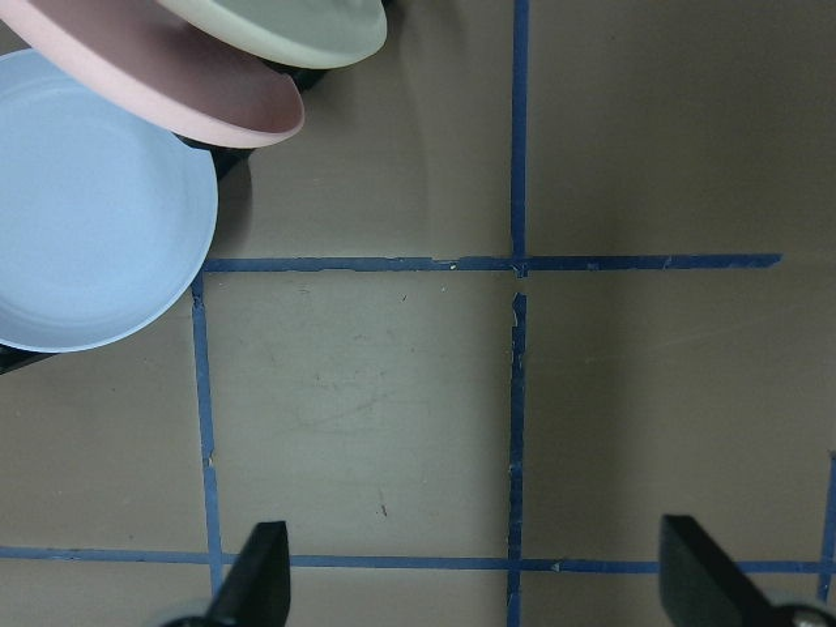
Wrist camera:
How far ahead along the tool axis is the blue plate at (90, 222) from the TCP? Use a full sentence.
For the fingertips to be even with the blue plate at (90, 222), the arm must advance 10.9 inches.

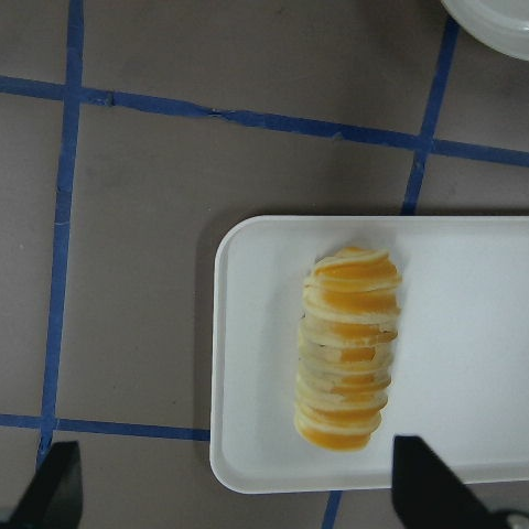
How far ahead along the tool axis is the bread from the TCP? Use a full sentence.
For the fingertips to be even with the bread, the arm must advance 6.9 inches.

